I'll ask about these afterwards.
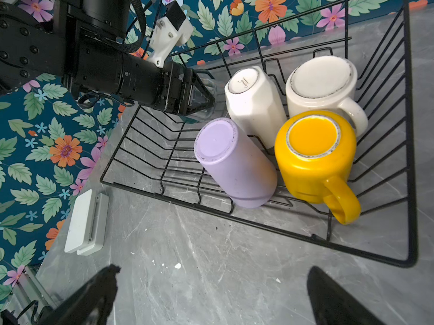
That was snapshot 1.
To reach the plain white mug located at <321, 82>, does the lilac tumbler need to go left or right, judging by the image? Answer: right
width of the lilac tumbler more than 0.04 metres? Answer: Yes
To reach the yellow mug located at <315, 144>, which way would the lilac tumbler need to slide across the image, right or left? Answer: right
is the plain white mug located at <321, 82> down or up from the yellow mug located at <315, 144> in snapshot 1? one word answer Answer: up
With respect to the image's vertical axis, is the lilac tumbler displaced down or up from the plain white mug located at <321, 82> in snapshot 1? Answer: down
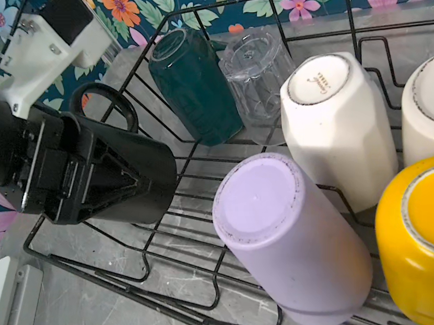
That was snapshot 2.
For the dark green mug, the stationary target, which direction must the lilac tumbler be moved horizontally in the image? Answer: left
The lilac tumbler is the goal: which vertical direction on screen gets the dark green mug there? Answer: down
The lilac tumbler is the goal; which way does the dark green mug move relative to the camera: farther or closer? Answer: closer
